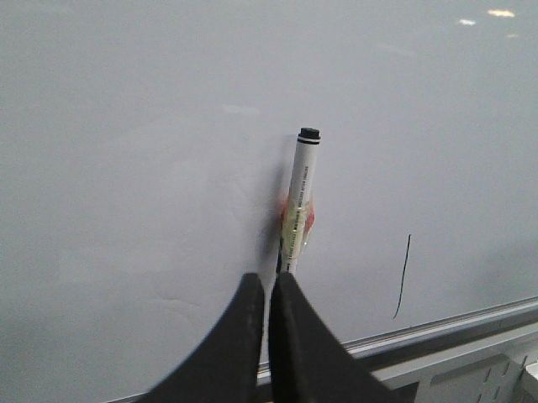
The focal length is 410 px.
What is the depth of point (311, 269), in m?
0.33
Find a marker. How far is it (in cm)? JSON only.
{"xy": [294, 234], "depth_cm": 29.3}
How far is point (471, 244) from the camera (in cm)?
41.7
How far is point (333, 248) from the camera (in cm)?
33.0
